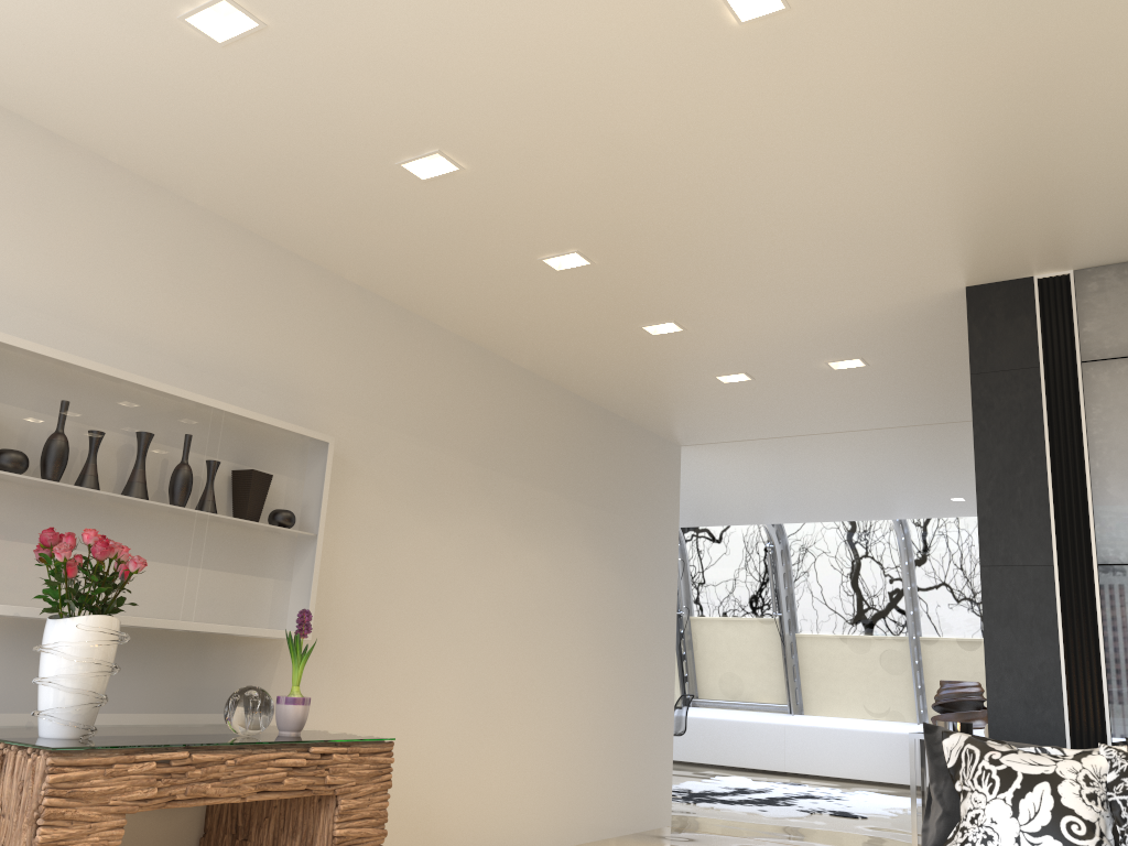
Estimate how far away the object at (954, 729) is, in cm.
434.4
